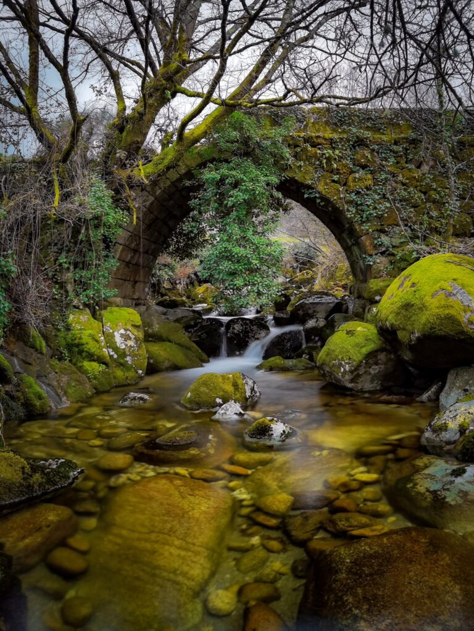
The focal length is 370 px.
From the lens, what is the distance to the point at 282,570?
1.86 m

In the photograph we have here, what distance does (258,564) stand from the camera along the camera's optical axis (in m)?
1.92

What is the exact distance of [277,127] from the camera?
830cm

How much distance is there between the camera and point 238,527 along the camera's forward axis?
7.40 feet

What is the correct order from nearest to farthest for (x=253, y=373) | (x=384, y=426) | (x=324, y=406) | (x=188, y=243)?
(x=384, y=426)
(x=324, y=406)
(x=253, y=373)
(x=188, y=243)

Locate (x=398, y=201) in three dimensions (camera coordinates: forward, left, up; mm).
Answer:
(8258, -3614, 2550)

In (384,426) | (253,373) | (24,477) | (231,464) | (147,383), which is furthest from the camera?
(253,373)

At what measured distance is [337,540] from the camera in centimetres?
205

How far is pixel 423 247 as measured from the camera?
753 cm

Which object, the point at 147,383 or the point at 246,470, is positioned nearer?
the point at 246,470

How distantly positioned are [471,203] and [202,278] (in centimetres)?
622

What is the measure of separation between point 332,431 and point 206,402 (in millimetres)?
1703

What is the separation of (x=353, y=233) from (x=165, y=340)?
16.5 ft

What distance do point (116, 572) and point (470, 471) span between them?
7.95 ft

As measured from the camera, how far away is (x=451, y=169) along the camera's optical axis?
768cm

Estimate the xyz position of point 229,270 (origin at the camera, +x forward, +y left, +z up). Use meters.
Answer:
(7.48, 0.14, 0.92)

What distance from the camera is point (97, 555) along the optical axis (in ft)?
6.51

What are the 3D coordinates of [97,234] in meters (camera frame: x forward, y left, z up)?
(6.66, 2.51, 1.47)

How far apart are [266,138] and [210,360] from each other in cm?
530

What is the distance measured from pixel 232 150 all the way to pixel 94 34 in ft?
10.1

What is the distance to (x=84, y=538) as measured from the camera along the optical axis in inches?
83.9

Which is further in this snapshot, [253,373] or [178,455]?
[253,373]
